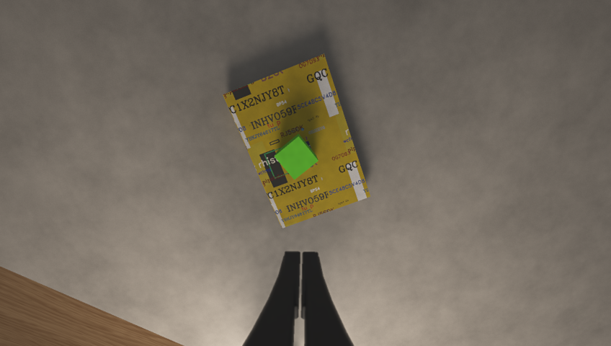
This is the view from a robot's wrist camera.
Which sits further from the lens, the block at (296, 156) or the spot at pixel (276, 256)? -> the spot at pixel (276, 256)
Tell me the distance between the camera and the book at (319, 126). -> approximately 11.2 in
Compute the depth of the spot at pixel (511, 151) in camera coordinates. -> approximately 12.6 in
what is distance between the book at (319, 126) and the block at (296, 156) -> approximately 2.1 in
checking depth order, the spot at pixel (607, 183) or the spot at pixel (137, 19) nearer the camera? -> the spot at pixel (137, 19)
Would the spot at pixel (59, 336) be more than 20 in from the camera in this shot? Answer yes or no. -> yes
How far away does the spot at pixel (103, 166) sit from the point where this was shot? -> approximately 12.2 in
